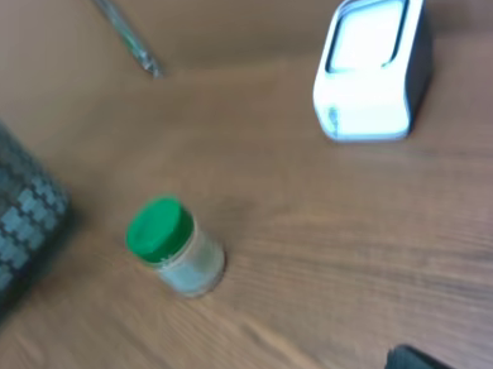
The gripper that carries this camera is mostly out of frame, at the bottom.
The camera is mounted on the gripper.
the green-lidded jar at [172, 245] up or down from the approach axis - down
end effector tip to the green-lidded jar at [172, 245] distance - 271 mm
